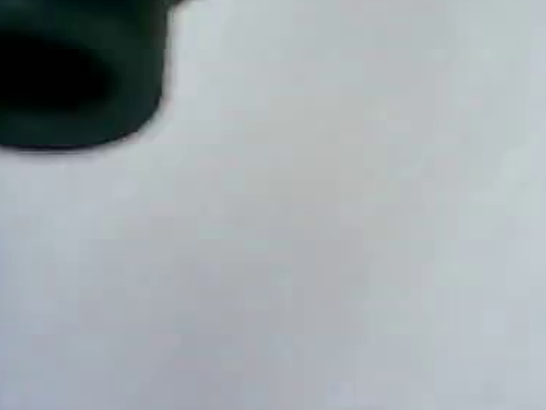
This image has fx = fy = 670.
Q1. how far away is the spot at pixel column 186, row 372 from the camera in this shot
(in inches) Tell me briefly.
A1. The camera is 11.7 inches from the spot at pixel column 186, row 372.

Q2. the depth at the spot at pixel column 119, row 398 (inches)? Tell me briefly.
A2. Approximately 11.6 inches.

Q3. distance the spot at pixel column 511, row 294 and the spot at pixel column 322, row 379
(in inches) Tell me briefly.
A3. 3.7 inches or so.

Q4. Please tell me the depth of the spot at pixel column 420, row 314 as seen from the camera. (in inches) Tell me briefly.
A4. It's 12.0 inches away.

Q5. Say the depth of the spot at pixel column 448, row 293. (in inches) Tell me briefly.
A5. About 12.1 inches.

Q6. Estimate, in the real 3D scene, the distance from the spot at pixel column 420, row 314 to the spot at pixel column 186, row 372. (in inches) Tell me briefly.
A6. Roughly 4.2 inches in a straight line.

